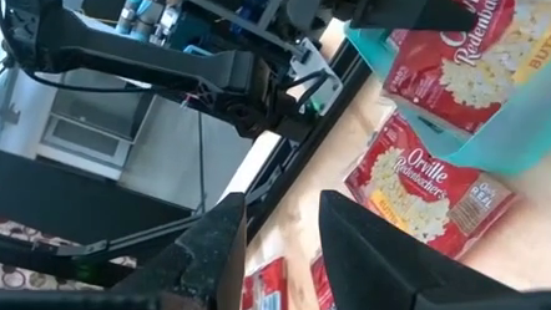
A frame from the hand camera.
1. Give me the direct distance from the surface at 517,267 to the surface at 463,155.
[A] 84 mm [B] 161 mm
A
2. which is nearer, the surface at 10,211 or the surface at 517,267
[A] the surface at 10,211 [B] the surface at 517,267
B
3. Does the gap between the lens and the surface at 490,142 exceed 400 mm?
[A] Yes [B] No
B
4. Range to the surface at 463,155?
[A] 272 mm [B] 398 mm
A
